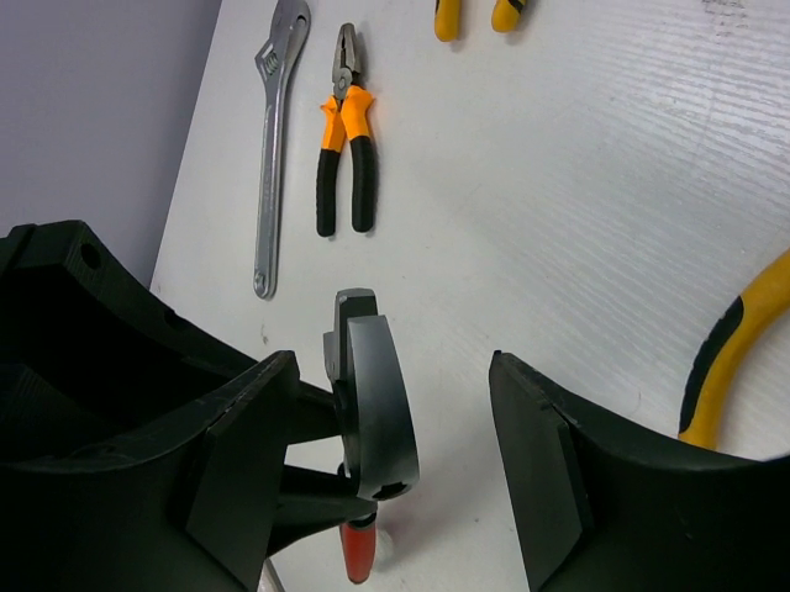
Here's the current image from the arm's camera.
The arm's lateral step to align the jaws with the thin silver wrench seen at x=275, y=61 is 9.5cm left.
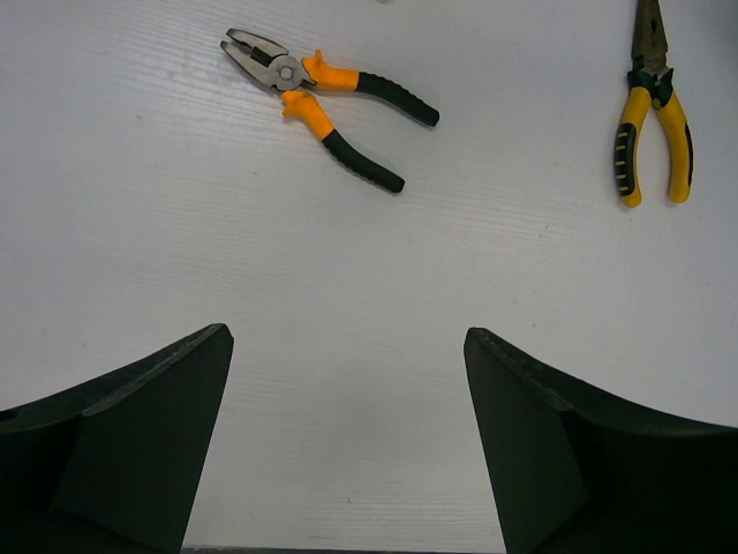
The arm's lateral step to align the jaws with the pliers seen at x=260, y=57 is 5.9cm left.
